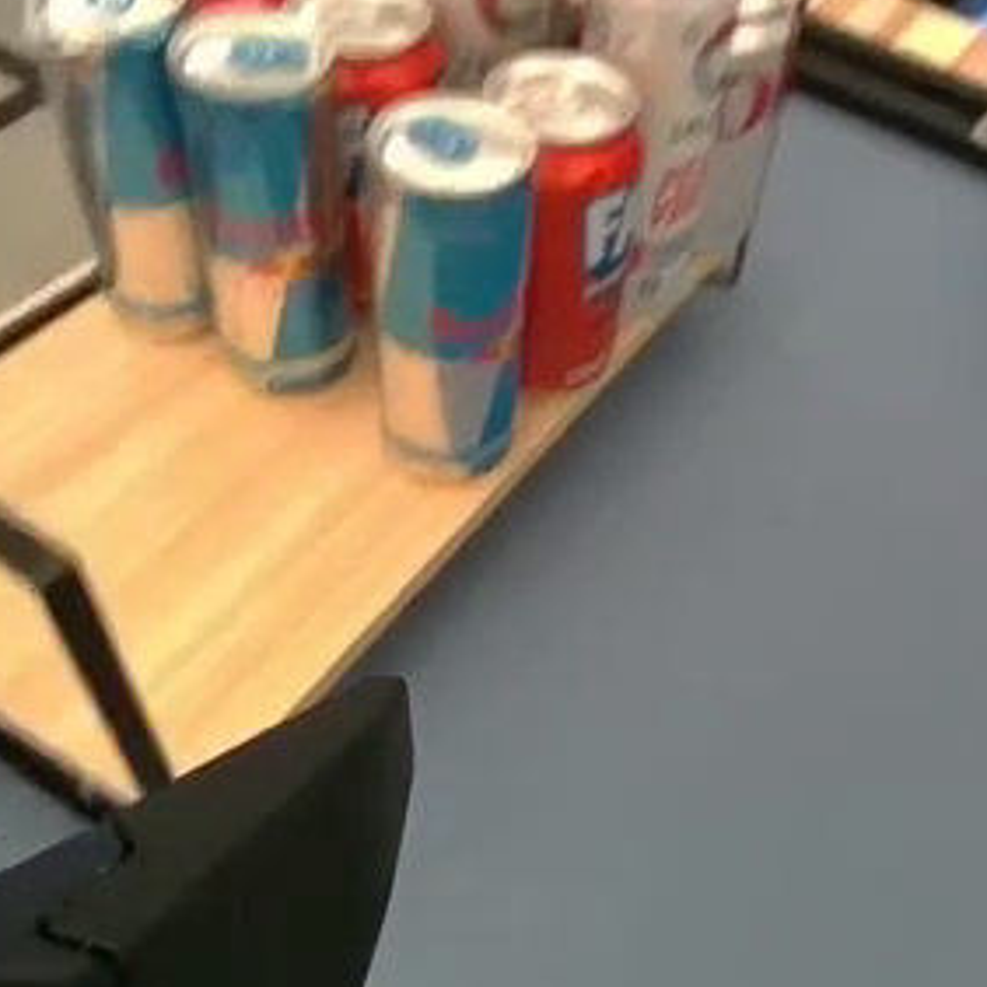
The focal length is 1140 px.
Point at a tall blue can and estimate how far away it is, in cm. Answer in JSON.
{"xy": [99, 12], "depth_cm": 38.1}
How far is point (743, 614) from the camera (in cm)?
47.7
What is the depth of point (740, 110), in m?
0.488
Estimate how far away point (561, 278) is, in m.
0.419
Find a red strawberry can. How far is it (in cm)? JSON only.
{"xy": [369, 12], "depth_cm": 40.2}
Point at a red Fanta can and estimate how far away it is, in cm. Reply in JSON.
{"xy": [565, 92], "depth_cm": 39.3}
